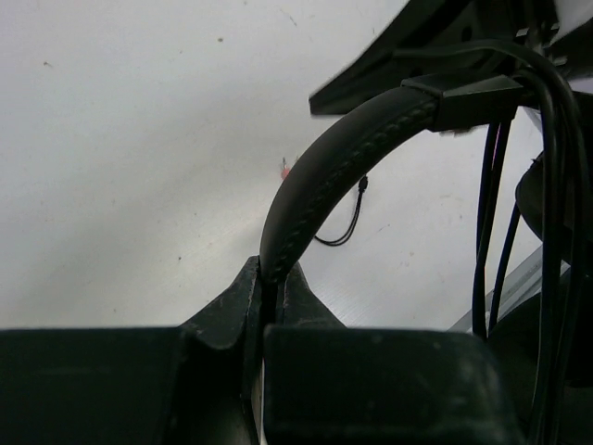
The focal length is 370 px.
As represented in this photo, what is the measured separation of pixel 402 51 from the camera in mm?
181

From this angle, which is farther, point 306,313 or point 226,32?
point 226,32

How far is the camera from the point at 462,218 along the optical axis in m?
0.513

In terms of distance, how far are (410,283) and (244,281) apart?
0.397 meters

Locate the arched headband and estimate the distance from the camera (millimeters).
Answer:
[320, 176], 100 millimeters

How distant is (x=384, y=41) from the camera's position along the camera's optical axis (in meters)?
0.189

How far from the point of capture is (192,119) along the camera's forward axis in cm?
44.3

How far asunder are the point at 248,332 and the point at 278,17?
1.749 feet

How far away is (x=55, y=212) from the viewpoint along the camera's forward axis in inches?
15.03

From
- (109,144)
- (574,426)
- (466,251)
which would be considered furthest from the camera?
(466,251)

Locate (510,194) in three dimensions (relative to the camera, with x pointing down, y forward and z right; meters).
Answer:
(-0.048, 0.544, 0.333)

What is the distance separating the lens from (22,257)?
0.365m

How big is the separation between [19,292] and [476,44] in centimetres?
42.7

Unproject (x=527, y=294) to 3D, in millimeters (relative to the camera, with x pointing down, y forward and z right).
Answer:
(96, 506, 335)

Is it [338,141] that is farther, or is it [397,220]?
[397,220]

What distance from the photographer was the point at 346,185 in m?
0.101

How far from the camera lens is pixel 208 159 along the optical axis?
438 mm

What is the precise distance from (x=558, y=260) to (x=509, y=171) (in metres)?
0.520
